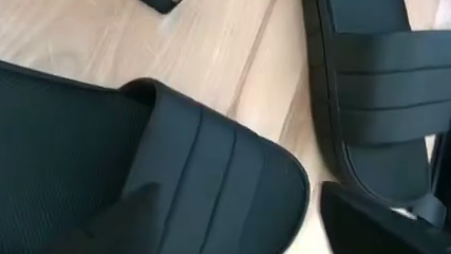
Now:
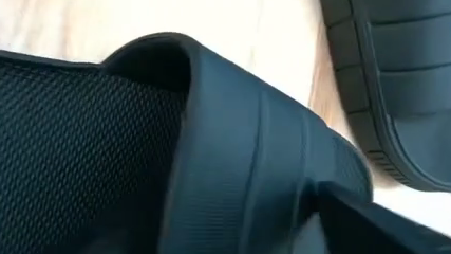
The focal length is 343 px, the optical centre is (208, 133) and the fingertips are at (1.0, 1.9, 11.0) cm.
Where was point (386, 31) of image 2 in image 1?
[346, 79]
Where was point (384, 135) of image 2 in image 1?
[340, 157]
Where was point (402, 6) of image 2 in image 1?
[360, 63]
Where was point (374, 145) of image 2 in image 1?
[334, 163]
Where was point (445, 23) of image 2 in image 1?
[391, 79]
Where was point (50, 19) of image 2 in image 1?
[107, 55]
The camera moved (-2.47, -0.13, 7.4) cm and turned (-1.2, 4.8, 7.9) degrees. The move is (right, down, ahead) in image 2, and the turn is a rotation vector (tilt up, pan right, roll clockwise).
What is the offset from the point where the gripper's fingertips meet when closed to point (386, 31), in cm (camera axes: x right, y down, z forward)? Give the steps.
In image 1: (346, 79)
Lens distortion: small
Without the rotation = (346, 79) rotated by (1.2, -4.8, -7.9) degrees = (305, 57)
Shift in x = 305 - 386 = -81 px
Pixels from centre = 305 - 208 = 97 px
Depth = (focal length * move right - pixels from centre * move ahead) / shift = (343 * (-2.47) - 97 * 7.4) / (-81) = (-847.21 - 717.8) / (-81) = -1565.01 / (-81) = 19.3 cm
Right of the camera = (x - centre x) * depth / focal length = (386 - 208) * 19.3 / 343 = 10.0 cm
Down from the camera = (y - centre y) * depth / focal length = (31 - 133) * 19.3 / 343 = -5.7 cm
Offset = (right, down, depth) - fingertips = (10.0, -5.7, 19.3) - (1.0, 1.9, 11.0) = (9.0, -7.6, 8.3) cm
Would closing now pinch that exact spot? no
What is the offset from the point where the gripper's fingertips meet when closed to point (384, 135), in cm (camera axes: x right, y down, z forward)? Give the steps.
In image 1: (340, 157)
Lens distortion: small
Without the rotation = (340, 157) rotated by (1.2, -4.8, -7.9) degrees = (309, 133)
Shift in x = 309 - 384 = -75 px
Pixels from centre = 309 - 208 = 101 px
Depth = (focal length * move right - pixels from centre * move ahead) / shift = (343 * (-2.47) - 101 * 7.4) / (-75) = (-847.21 - 747.4) / (-75) = -1594.61 / (-75) = 21.3 cm
Right of the camera = (x - centre x) * depth / focal length = (384 - 208) * 21.3 / 343 = 10.9 cm
Down from the camera = (y - centre y) * depth / focal length = (135 - 133) * 21.3 / 343 = 0.1 cm
Offset = (right, down, depth) - fingertips = (10.9, 0.1, 21.3) - (1.0, 1.9, 11.0) = (9.9, -1.8, 10.3) cm
Would closing now pinch that exact spot? no
